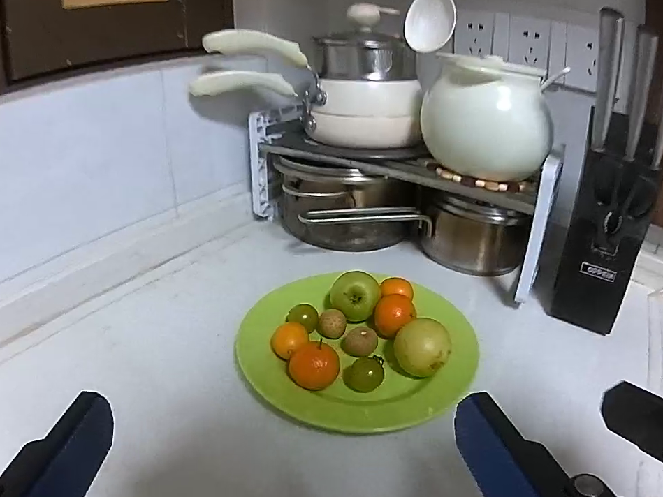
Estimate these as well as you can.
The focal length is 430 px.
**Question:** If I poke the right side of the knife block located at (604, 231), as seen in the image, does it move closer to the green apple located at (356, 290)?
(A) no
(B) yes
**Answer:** B

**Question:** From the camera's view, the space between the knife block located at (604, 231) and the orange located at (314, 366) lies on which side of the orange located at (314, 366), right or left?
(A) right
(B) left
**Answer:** A

